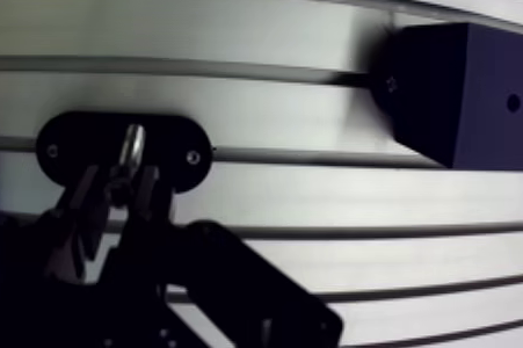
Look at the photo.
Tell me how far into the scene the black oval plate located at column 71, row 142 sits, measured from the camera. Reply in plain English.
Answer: Relative to the camera, the black oval plate located at column 71, row 142 sits at a depth of 25.0 cm.
